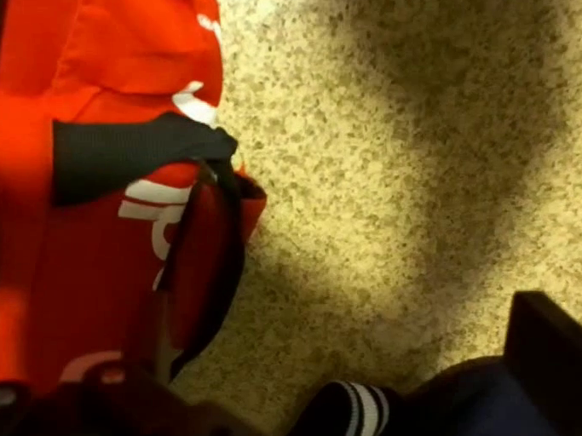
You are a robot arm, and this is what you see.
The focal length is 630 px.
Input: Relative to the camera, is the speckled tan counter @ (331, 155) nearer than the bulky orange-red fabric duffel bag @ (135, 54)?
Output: no
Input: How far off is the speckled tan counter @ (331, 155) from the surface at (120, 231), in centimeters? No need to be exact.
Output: I'd say 14 cm.
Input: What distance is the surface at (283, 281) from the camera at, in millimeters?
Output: Close to 389 mm.
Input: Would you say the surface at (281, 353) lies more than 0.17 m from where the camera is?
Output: yes
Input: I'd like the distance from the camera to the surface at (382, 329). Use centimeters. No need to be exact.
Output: That's 41 cm.
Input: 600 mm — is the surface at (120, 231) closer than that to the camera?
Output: yes
